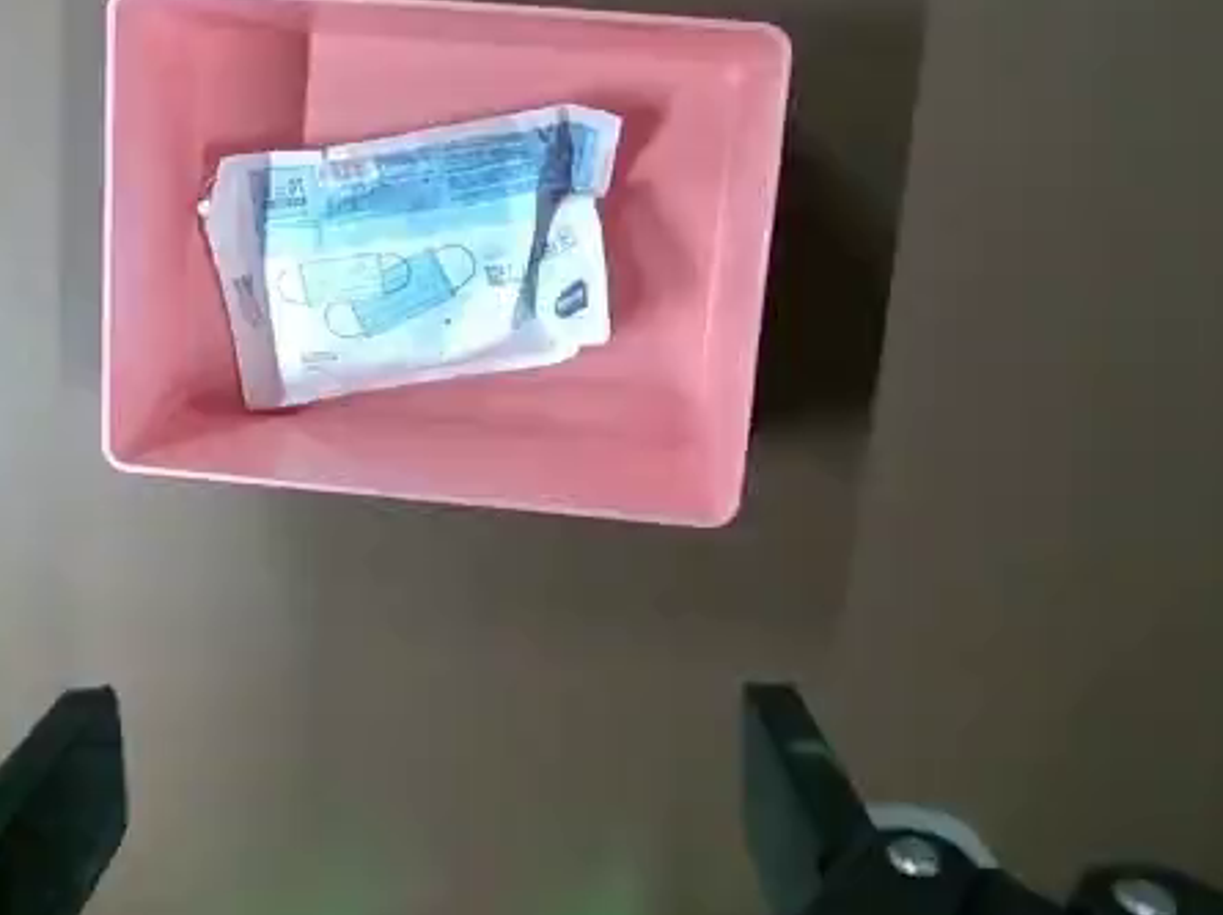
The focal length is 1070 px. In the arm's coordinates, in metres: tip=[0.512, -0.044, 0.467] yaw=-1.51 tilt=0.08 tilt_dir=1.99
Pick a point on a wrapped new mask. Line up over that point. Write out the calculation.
Wrapped new mask: at (410, 259)
Where the gripper would land: (546, 310)
Offset right in the image ≈ -0.075 m
Offset up in the image ≈ 0.027 m
Image right, in the arm's axes = (cos(yaw), sin(yaw)) = (cos(-1.51), sin(-1.51)) = (0.061, -0.998)
Image up, in the arm's axes = (-sin(yaw), cos(yaw)) = (0.998, 0.061)
Move = offset right × image right + offset up × image up = -0.075 × (0.061, -0.998) + 0.027 × (0.998, 0.061) = (0.022, 0.076) m
New position = tip + move = (0.512, -0.044) + (0.022, 0.076) = (0.534, 0.032) m
Length of the move = √(0.022² + 0.076²) = 0.079 m
Lined up to begin with (within 0.02 m)? 0.079 ≥ 0.02, so no
